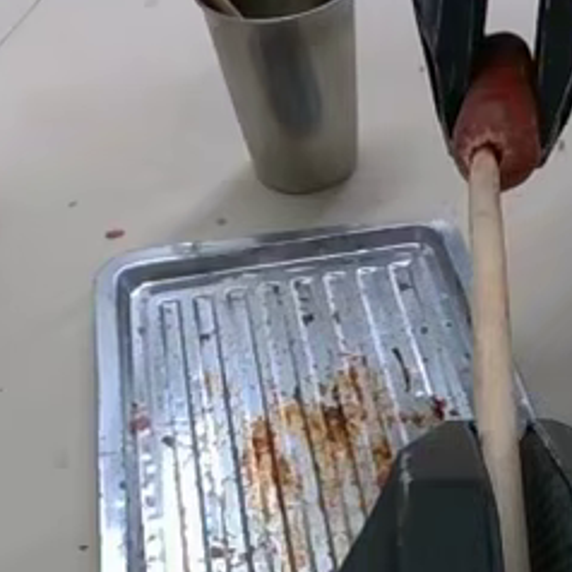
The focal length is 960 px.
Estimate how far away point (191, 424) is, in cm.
32.0
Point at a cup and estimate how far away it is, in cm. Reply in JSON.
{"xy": [279, 63], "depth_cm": 35.2}
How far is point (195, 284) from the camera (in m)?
0.367
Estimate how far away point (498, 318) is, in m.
0.110
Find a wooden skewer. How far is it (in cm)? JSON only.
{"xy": [493, 332], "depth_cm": 10.8}
